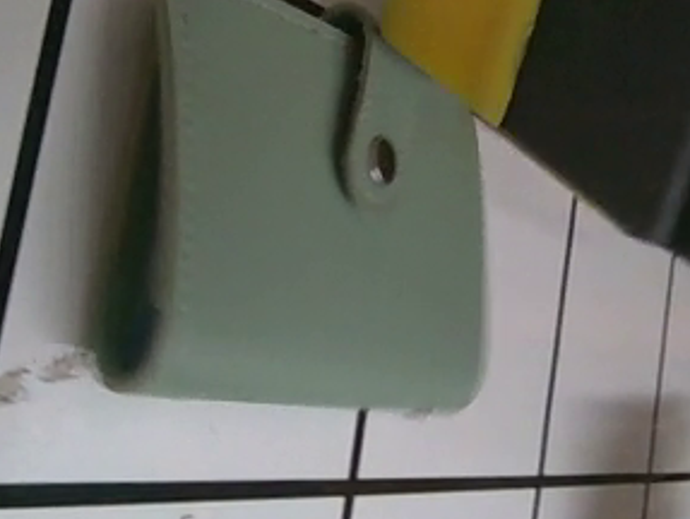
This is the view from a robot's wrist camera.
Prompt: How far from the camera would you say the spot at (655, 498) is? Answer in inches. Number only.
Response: 15.2

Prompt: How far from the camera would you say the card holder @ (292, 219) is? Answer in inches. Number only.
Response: 7.0

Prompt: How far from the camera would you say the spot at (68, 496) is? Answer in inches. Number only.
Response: 6.3

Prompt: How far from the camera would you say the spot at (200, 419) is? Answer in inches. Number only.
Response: 7.2

